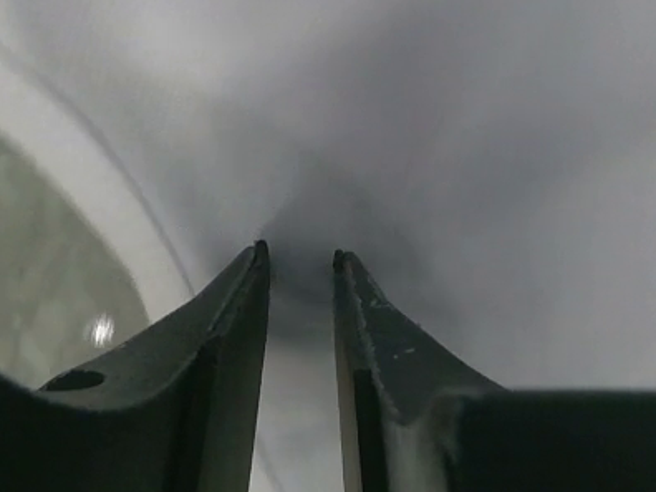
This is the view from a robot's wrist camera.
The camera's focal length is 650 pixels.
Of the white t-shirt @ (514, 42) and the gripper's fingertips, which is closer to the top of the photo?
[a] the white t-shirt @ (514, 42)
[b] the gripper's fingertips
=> a
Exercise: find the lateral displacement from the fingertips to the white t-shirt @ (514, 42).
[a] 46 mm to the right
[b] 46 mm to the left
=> a
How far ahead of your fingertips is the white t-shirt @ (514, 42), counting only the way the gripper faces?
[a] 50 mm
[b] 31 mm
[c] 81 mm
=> b
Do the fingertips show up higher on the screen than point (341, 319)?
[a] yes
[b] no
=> a
